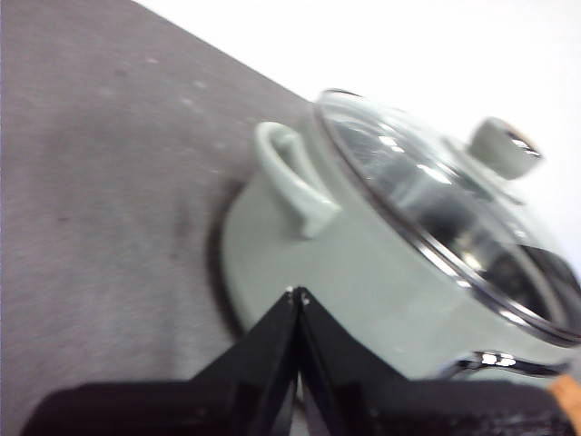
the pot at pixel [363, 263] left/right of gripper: right
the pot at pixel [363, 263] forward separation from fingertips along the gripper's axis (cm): 7.0
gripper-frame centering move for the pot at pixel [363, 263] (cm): 3.3 to the right, then 2.1 down
